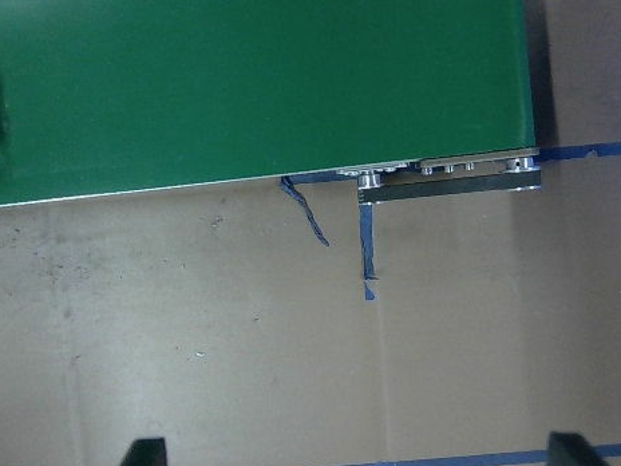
**Question:** what depth is the point at x=556, y=85 at
(in inches) Roughly is fine.
**Answer:** The camera is 19in from the point at x=556, y=85.

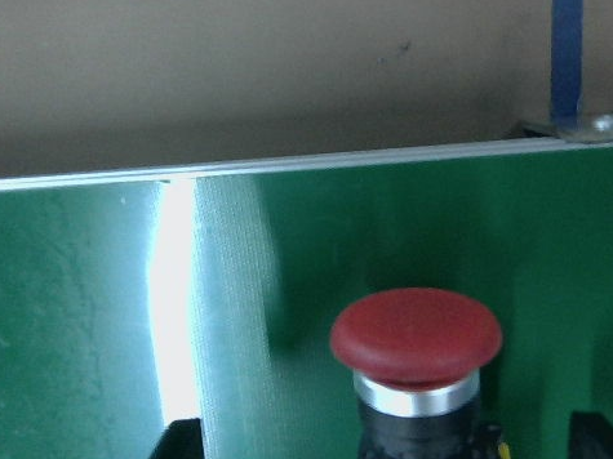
**Question:** what depth is the point at x=430, y=436 at
(in inches) Roughly is fine.
**Answer:** The camera is 5in from the point at x=430, y=436.

